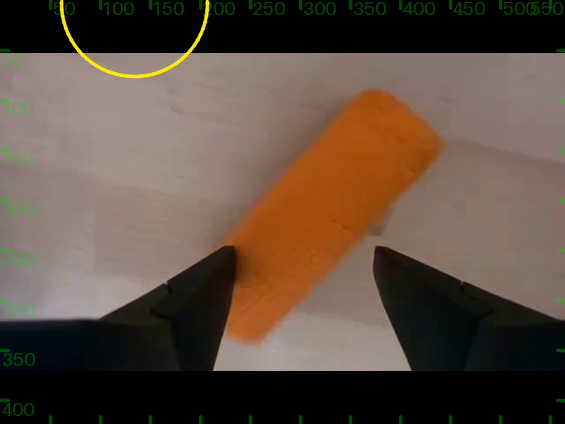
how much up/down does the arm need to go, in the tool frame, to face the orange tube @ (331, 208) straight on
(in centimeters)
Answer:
up by 2 cm
